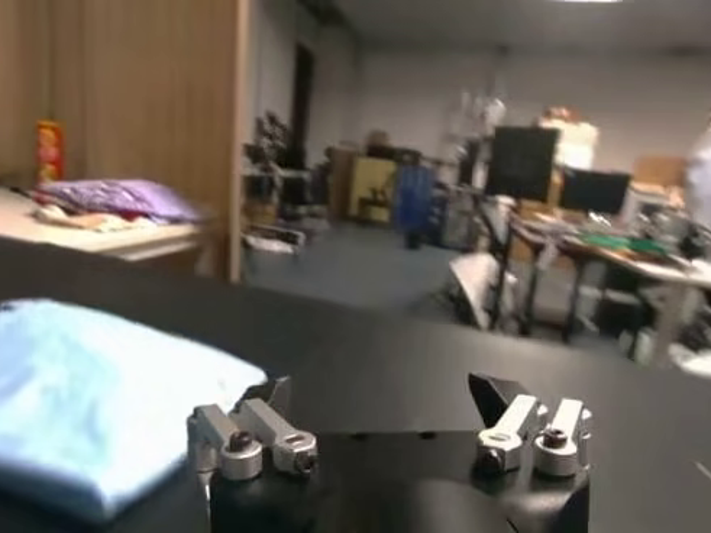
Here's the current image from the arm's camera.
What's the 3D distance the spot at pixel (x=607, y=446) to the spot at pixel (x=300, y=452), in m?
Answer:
0.345
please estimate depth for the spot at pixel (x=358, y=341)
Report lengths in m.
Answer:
0.557
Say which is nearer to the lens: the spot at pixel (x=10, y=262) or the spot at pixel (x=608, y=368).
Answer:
spot at pixel (x=608, y=368)
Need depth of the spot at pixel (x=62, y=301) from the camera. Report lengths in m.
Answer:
0.557
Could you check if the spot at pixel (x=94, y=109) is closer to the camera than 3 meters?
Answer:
Yep.
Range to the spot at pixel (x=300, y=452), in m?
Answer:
0.146
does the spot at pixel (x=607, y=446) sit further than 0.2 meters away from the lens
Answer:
Yep.
